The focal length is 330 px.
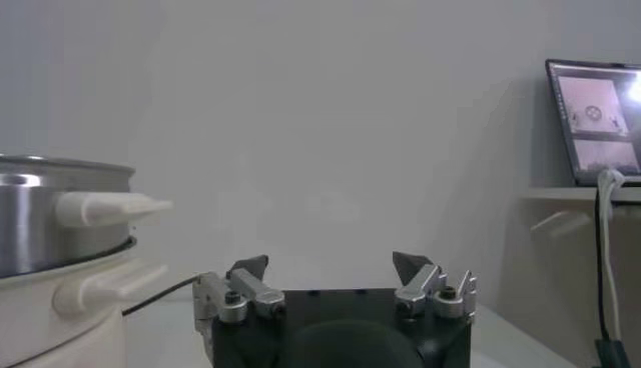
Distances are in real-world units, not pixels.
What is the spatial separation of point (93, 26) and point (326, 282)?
0.605 metres

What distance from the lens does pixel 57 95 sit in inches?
22.13

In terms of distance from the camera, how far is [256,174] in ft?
1.927

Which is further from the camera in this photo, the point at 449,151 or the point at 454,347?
the point at 449,151

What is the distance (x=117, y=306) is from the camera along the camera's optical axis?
0.311m

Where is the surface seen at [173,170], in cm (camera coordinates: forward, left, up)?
(57.7, 26.2, 3.4)

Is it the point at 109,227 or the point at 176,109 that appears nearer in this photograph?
the point at 109,227

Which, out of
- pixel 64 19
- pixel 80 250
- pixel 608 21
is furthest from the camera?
pixel 608 21

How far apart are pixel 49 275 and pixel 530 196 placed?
0.690 meters

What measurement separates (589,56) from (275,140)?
637mm

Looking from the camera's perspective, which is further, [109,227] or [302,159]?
[302,159]

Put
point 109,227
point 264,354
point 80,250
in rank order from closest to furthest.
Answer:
1. point 264,354
2. point 80,250
3. point 109,227

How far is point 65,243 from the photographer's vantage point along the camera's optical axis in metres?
0.228

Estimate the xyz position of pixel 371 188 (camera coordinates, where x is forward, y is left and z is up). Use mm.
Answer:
(604, -88, 2)

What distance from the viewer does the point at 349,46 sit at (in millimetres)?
600

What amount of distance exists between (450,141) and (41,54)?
0.736 metres

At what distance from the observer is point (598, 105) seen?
0.593 meters

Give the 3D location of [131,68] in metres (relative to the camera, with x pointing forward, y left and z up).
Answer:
(0.571, 0.334, 0.212)

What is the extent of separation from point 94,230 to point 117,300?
58 mm

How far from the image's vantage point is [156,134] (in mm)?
575

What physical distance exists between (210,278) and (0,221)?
142 mm

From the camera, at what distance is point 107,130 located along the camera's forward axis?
0.569 m

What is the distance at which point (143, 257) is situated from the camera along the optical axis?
1.883 ft
